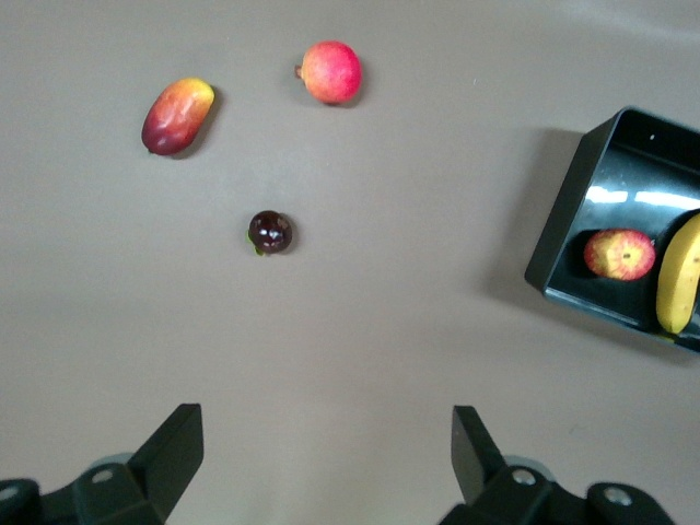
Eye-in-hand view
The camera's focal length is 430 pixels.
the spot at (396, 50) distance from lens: 58.5 cm.
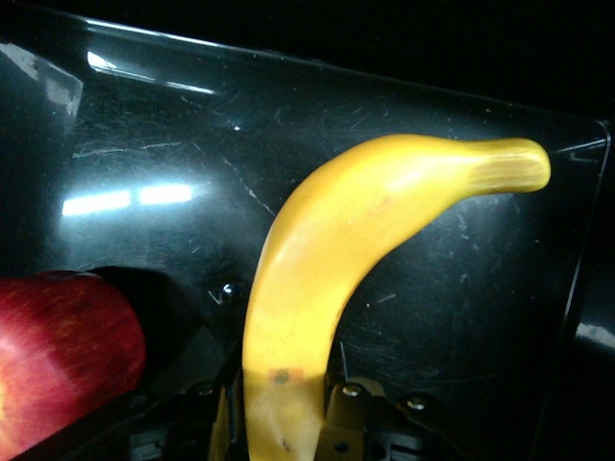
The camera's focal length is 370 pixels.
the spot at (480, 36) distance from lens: 13.0 cm.
